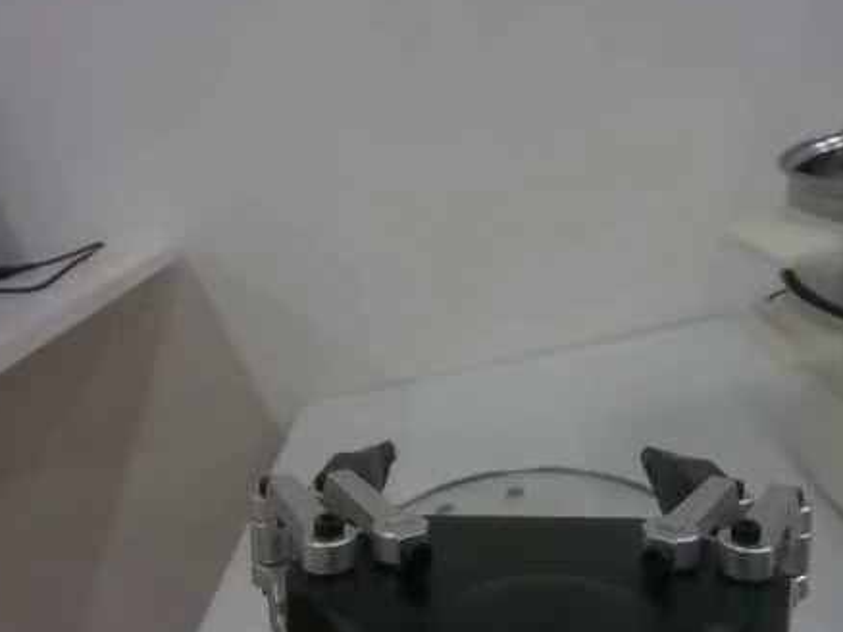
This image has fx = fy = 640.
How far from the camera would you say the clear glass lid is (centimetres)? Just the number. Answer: 48.1
